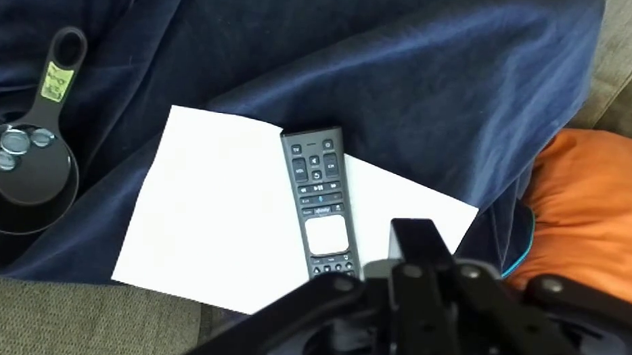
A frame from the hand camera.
Tell me whether the point at <345, 157> is closer to the camera than the point at <396, 248>. Answer yes or no.
Answer:
no
Find the distance between the point at <345, 157> and the point at <317, 157>. Answer in cm. Round it. Just the number.
Answer:
3
How far back from the lens is the point at <223, 266>? Answer in cm. Round it. Just the number.
Answer:
44
I want to know how far the point at <591, 49> is from the camera. Answer in cm. Round it. Just the number.
Answer:
49
Estimate the real-world distance between the point at <38, 220> and the point at <223, 266>. Answer in cm. Round it. Just the number.
Answer:
16
Can you estimate how far the point at <591, 49> is from the point at <242, 5>? Answer in cm. Round it. Just the number.
Answer:
34
Give the depth of the point at <317, 157> relative to the camera. Answer in cm. Round it. Just the number.
Answer:
41
Camera-to-point at <242, 5> range? Answer in cm. Round it. Just the number.
Answer:
41
